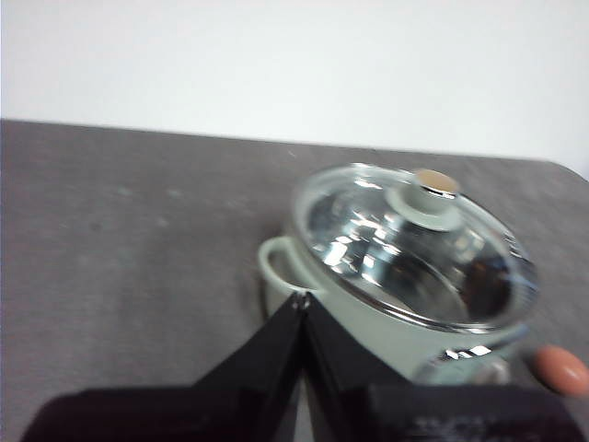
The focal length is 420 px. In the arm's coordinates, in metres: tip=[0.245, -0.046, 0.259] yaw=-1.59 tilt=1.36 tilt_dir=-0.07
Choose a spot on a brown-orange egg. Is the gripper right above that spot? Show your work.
Brown-orange egg: pixel (561, 370)
Going straight down, the gripper lands: below the image
Offset right in the image ≈ 0.332 m
Offset up in the image ≈ 0.191 m
Image right, in the arm's axes = (cos(yaw), sin(yaw)) = (cos(-1.59), sin(-1.59)) = (-0.019, -1.000)
Image up, in the arm's axes = (-sin(yaw), cos(yaw)) = (1.000, -0.019)
Move = offset right · image right + offset up · image up = 0.332 · (-0.019, -1.000) + 0.191 · (1.000, -0.019) = (0.185, -0.336) m
Target = tip + move = (0.245, -0.046) + (0.185, -0.336) = (0.430, -0.382) m
Length of the move = √(0.185² + (-0.336)²) = 0.384 m
Lined up (within 0.02 m)? 0.384 ≥ 0.02, so no
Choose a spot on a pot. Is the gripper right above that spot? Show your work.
Pot: pixel (426, 278)
Going straight down, the gripper lands: below the image
Offset right in the image ≈ 0.192 m
Offset up in the image ≈ 0.276 m
Image right, in the arm's axes = (cos(yaw), sin(yaw)) = (cos(-1.59), sin(-1.59)) = (-0.019, -1.000)
Image up, in the arm's axes = (-sin(yaw), cos(yaw)) = (1.000, -0.019)
Move = offset right · image right + offset up · image up = 0.192 · (-0.019, -1.000) + 0.276 · (1.000, -0.019) = (0.272, -0.197) m
Target = tip + move = (0.245, -0.046) + (0.272, -0.197) = (0.517, -0.243) m
Length of the move = √(0.272² + (-0.197)²) = 0.336 m
Lined up (within 0.02 m)? 0.336 ≥ 0.02, so no
